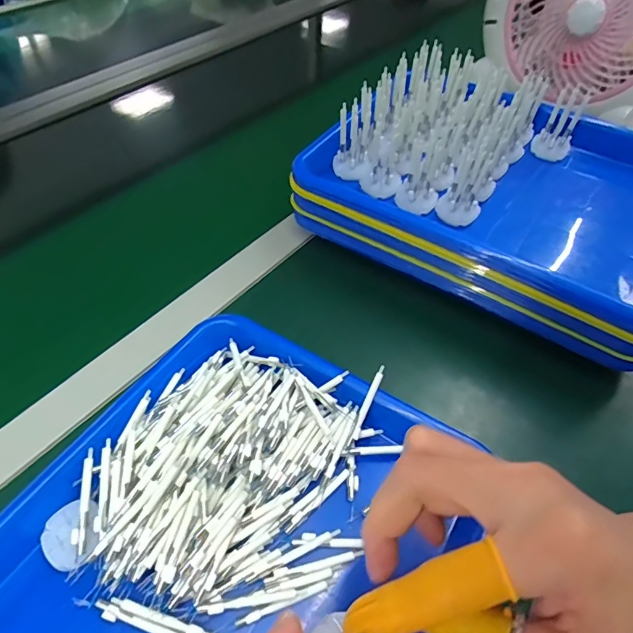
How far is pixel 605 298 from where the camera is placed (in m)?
0.309

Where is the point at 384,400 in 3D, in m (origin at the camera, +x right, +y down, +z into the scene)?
(0.048, 0.059, 0.315)

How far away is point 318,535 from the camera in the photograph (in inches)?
10.75

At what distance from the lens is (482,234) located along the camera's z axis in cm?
38.7

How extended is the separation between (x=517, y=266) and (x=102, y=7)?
44.05 inches

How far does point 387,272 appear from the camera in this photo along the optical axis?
1.398 feet

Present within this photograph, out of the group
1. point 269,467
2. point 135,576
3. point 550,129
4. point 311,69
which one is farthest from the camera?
point 311,69

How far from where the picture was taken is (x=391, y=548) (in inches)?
7.04

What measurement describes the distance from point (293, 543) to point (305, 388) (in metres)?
0.098

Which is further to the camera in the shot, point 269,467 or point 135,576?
point 269,467

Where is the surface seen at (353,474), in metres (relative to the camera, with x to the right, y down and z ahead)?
(0.024, 0.105, 0.297)

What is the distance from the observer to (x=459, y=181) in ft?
1.231

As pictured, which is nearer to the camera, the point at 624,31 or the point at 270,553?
the point at 270,553

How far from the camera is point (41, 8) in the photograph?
909 millimetres

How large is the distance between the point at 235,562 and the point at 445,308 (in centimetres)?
27.3

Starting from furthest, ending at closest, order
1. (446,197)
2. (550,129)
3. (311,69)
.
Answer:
1. (311,69)
2. (550,129)
3. (446,197)

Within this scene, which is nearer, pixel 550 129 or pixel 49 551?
pixel 49 551

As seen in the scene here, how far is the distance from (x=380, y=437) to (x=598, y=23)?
48.6 centimetres

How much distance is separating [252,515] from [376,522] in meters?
0.115

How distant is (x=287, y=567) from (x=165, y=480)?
88mm

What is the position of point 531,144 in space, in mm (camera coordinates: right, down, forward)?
(215, -172, 447)

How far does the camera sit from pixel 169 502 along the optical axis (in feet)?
0.880

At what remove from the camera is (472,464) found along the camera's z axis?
17.9 centimetres
